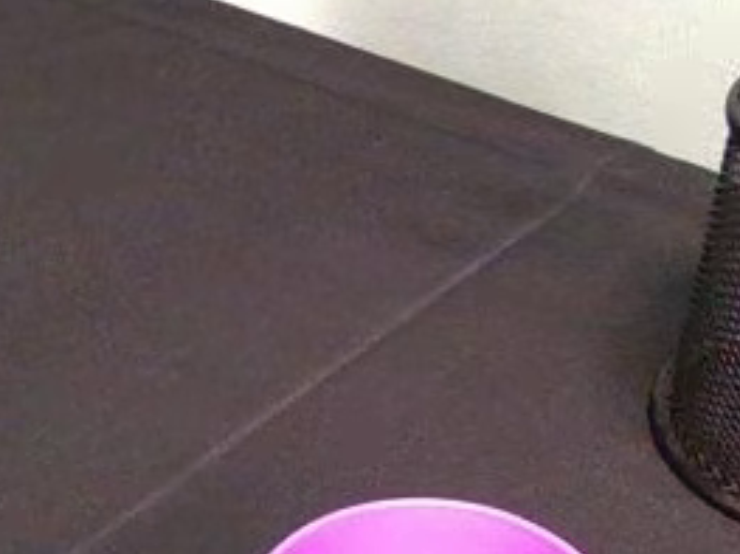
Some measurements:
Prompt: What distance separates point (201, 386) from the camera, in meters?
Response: 0.326 m.

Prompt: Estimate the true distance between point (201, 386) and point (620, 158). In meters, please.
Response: 0.211 m.

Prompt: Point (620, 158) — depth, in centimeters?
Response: 45.0 cm.

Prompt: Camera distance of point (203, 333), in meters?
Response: 0.349 m.

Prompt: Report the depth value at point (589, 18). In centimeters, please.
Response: 77.9 cm.

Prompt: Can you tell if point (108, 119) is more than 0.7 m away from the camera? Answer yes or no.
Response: No.

